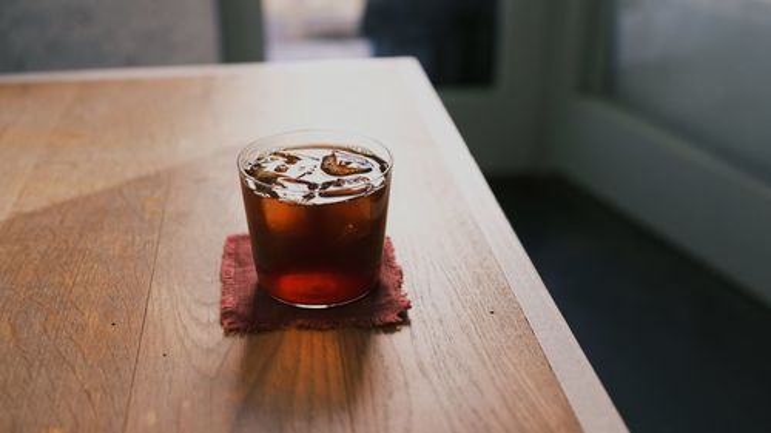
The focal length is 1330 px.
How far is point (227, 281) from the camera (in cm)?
75.7
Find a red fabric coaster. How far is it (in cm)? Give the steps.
Pixel: (284, 316)
Edge pixels: (222, 293), (409, 304)
Span in pixels = √((409 - 222)² + (304 - 293)²) = 187 px
True span ≈ 10.3 cm
Depth = focal length · true span / span in pixels = 1330 · 10.3 / 187 = 73.3 cm
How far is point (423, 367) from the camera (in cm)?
68.4
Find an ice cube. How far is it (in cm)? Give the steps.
Pixel: (344, 164)
Edge pixels: (321, 162), (372, 165)
Span in pixels = √((372 - 321)² + (165 - 162)²) = 51 px
True span ≈ 2.9 cm
Depth = focal length · true span / span in pixels = 1330 · 2.9 / 51 = 75.6 cm
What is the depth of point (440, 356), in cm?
69.2
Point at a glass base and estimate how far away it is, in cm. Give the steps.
Pixel: (321, 304)
Edge pixels: (270, 296), (370, 292)
Span in pixels = √((370 - 270)² + (296 - 292)²) = 100 px
True span ≈ 5.5 cm
Depth = focal length · true span / span in pixels = 1330 · 5.5 / 100 = 73.2 cm
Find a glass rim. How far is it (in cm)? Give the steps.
Pixel: (290, 133)
Edge pixels: (239, 151), (387, 147)
Span in pixels = √((387 - 239)² + (151 - 147)²) = 148 px
True span ≈ 8.6 cm
Depth = focal length · true span / span in pixels = 1330 · 8.6 / 148 = 77.3 cm
